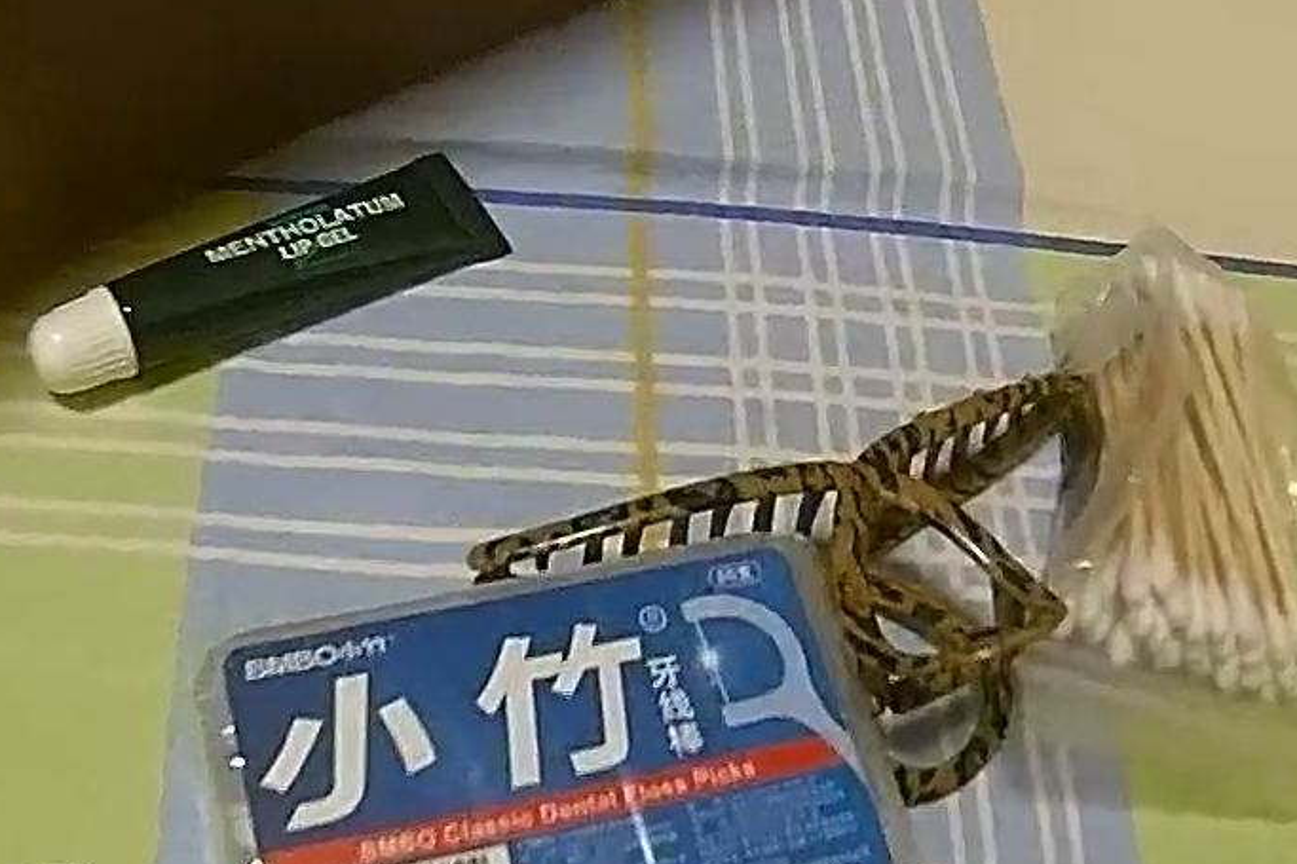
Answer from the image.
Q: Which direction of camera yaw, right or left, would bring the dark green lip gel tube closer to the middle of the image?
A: Left.
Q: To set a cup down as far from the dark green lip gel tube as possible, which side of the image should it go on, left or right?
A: Right.
